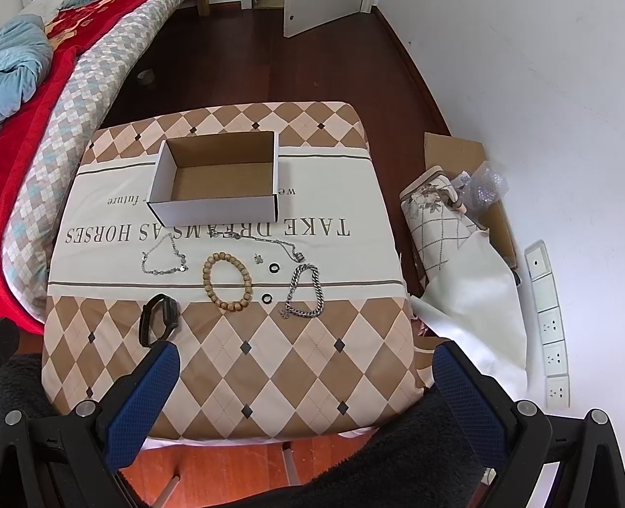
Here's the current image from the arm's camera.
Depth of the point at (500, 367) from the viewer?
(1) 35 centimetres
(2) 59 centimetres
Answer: 2
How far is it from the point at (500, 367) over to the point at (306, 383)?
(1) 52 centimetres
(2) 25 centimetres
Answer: 1
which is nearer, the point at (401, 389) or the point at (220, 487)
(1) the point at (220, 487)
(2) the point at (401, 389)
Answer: 2
